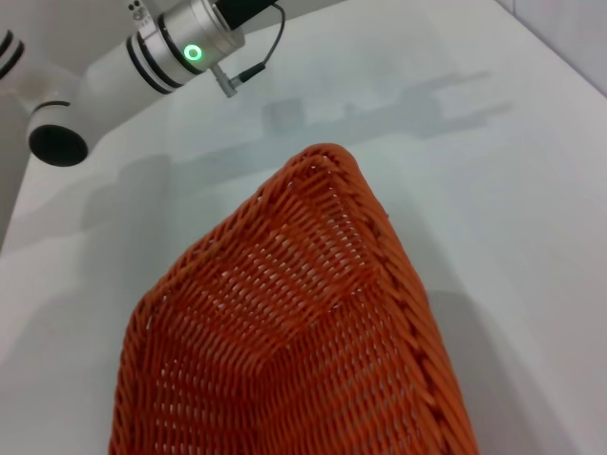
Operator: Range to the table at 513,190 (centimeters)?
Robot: 52.9 cm.
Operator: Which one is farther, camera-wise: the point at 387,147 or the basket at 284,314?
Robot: The point at 387,147.
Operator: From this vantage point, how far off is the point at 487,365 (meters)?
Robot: 0.420 m.
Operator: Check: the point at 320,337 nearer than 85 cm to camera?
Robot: Yes.
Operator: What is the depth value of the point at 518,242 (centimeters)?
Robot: 48.6 cm.
